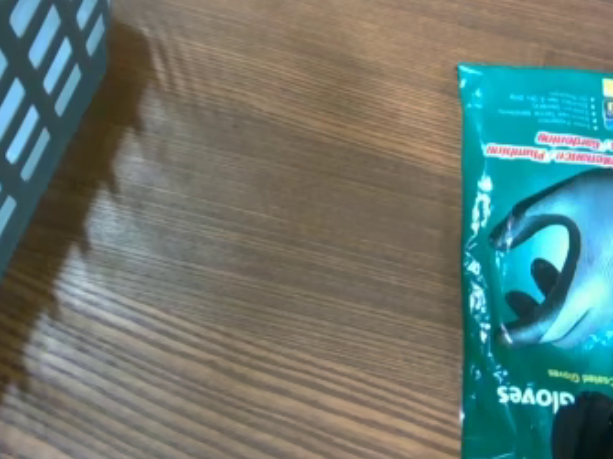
Along the gripper's pointing direction, would the green glove pack lie beyond a 0.5 m advance? No.
Lateral offset, tool tip to the green glove pack? Right 0.155 m.
